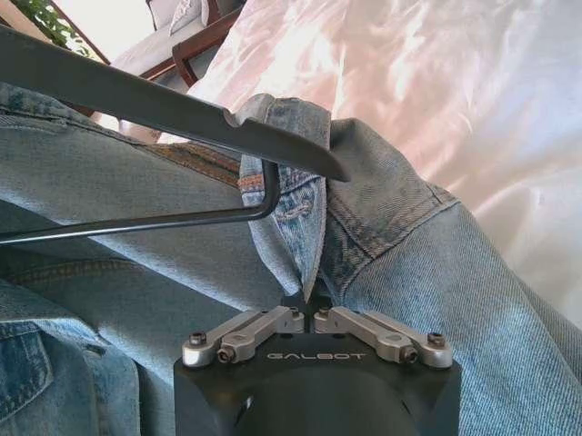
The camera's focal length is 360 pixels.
| point (x=351, y=62) behind point (x=497, y=119) (depth) | 22 cm |
| which nearer point (x=265, y=63) vs point (x=550, y=183) | point (x=550, y=183) |
| d(point (x=90, y=16), point (x=497, y=119)) | 443 cm |
| point (x=552, y=113) range from camera | 35 cm |
| point (x=490, y=172) z-depth | 35 cm |
| point (x=90, y=16) camera depth | 364 cm |
